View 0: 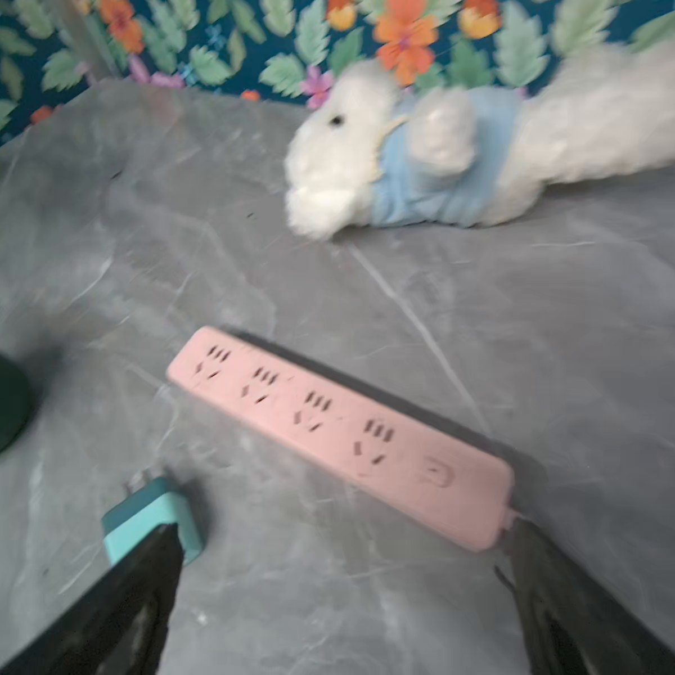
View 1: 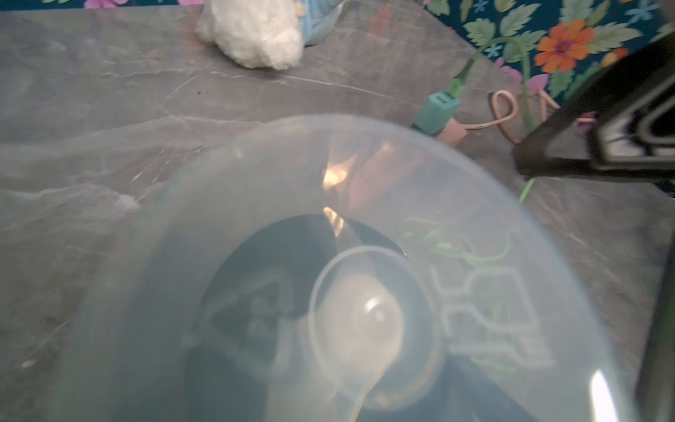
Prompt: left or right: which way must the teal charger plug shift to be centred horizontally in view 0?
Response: right

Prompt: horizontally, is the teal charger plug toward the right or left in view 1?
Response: right

